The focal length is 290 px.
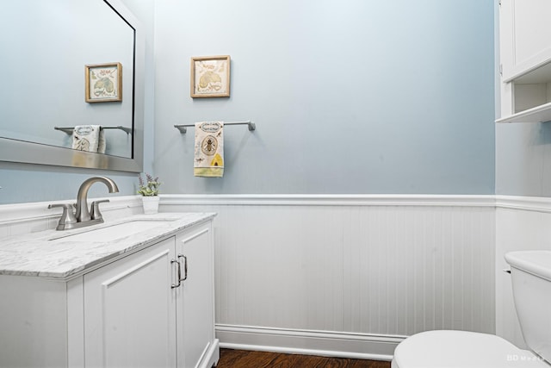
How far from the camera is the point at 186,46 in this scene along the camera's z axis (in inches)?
71.1

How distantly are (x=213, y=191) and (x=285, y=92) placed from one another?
75 centimetres

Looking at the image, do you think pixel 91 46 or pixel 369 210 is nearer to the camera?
pixel 91 46

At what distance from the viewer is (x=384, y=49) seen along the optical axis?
1.63m

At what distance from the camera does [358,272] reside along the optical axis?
165cm

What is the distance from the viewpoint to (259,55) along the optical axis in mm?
1738

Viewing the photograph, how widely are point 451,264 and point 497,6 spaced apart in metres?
1.40

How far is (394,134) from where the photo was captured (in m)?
1.62

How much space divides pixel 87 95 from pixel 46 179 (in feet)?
1.43

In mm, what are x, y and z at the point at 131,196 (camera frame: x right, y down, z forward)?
(-819, 73, 1629)

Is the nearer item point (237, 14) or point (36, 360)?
point (36, 360)

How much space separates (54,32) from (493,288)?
7.90 feet

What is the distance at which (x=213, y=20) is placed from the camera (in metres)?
1.78

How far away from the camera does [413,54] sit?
1607 mm

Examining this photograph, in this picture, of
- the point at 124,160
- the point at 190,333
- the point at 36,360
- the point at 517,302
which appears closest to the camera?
the point at 36,360

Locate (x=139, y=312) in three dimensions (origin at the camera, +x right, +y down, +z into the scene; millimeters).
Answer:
(-422, 397, 888)

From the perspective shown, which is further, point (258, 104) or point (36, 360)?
point (258, 104)

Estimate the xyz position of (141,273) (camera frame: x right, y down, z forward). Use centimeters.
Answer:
(-42, 28, 91)

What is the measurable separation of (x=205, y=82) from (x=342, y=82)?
0.83m

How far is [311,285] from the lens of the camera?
1.70m

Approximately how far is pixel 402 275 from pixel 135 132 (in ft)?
5.69

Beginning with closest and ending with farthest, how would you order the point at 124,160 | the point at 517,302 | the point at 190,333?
the point at 517,302
the point at 190,333
the point at 124,160

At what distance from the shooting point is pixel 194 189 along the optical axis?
5.92 feet
